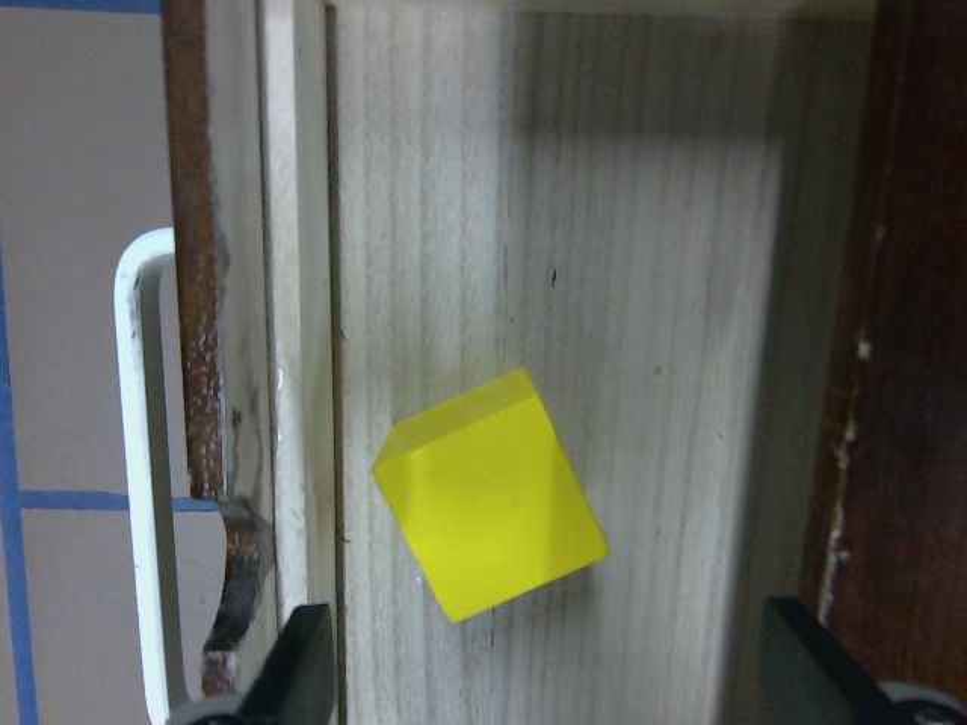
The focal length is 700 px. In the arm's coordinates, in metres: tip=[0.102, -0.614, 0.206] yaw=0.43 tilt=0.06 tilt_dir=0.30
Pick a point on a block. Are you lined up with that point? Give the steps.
Block: pixel (475, 476)
Spot straight below the gripper: (527, 563)
Gap right in the picture ≈ -0.014 m
Gap up in the picture ≈ 0.025 m
Picture right, in the arm's axes = (cos(yaw), sin(yaw)) = (cos(0.43), sin(0.43)) = (0.909, 0.417)
Picture up, in the arm's axes = (-sin(yaw), cos(yaw)) = (-0.417, 0.909)
Move = gap right × picture right + gap up × picture up = -0.014 × (0.909, 0.417) + 0.025 × (-0.417, 0.909) = (-0.023, 0.017) m
New position = tip + move = (0.102, -0.614) + (-0.023, 0.017) = (0.079, -0.597) m
Distance to move = √((-0.023)² + 0.017²) = 0.029 m
Lined up (within 0.02 m)? 0.029 ≥ 0.02, so no
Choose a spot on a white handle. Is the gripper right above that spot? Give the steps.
White handle: pixel (142, 263)
Spot straight below the gripper: (527, 563)
Gap right in the picture ≈ -0.103 m
Gap up in the picture ≈ 0.083 m
Picture right, in the arm's axes = (cos(yaw), sin(yaw)) = (cos(0.43), sin(0.43)) = (0.909, 0.417)
Picture up, in the arm's axes = (-sin(yaw), cos(yaw)) = (-0.417, 0.909)
Move = gap right × picture right + gap up × picture up = -0.103 × (0.909, 0.417) + 0.083 × (-0.417, 0.909) = (-0.128, 0.032) m
New position = tip + move = (0.102, -0.614) + (-0.128, 0.032) = (-0.026, -0.582) m
Distance to move = √((-0.128)² + 0.032²) = 0.132 m
Lined up (within 0.02 m)? 0.132 ≥ 0.02, so no
